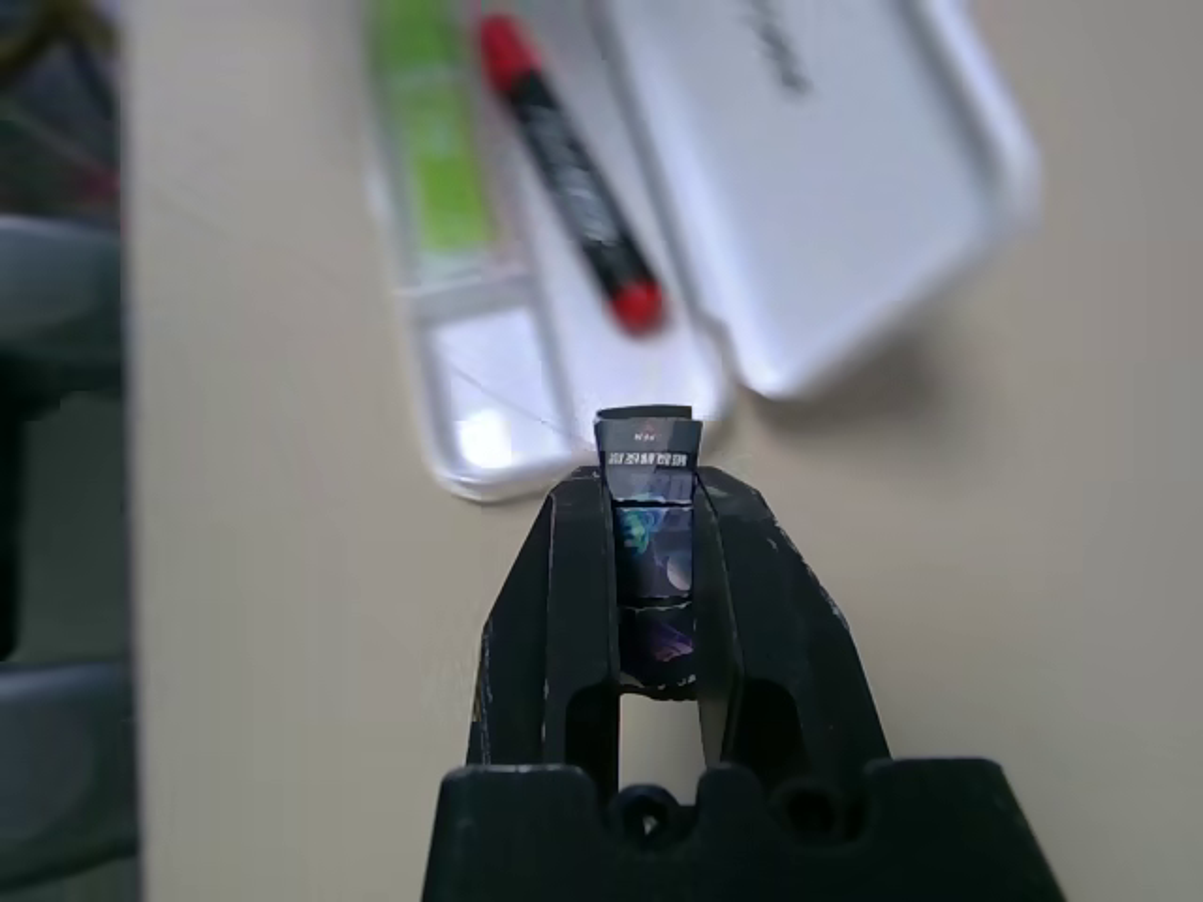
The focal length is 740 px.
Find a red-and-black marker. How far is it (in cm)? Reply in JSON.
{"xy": [583, 196], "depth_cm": 22.3}
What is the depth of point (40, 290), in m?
0.38
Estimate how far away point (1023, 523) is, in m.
0.21
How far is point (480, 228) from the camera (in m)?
0.23
